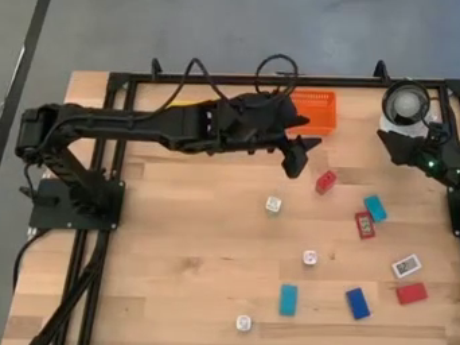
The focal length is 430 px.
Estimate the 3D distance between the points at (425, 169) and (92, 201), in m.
0.715
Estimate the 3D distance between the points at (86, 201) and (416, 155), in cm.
71.1
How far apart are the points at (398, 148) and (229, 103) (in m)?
0.402
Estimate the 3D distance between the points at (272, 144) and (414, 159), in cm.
34.9
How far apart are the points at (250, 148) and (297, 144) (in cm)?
8.3
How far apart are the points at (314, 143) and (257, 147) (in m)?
0.115
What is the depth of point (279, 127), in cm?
74.0
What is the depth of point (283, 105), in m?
0.722
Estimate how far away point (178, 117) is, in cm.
68.9
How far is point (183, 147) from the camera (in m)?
0.690
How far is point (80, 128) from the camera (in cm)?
65.0
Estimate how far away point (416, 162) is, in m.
0.930
